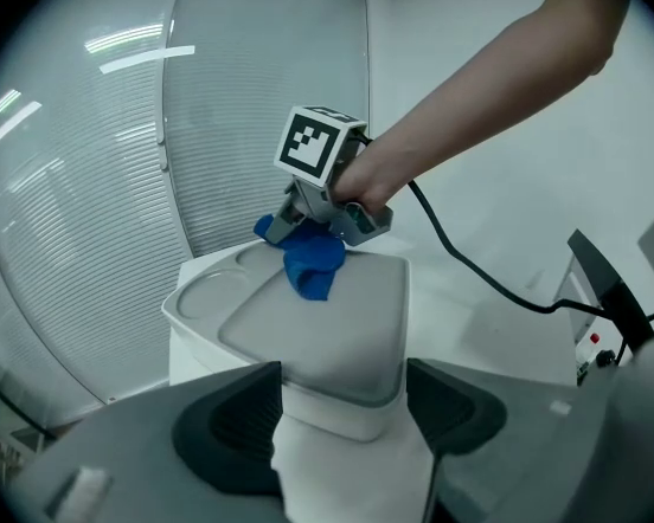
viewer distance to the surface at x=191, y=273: 42.0 centimetres.
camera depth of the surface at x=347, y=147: 17.2 centimetres.
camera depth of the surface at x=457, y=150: 13.5 centimetres.
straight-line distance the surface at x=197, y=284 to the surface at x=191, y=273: 36.6 centimetres.
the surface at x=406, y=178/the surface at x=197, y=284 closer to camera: The surface at x=197, y=284.
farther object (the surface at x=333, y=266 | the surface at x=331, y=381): The surface at x=333, y=266.
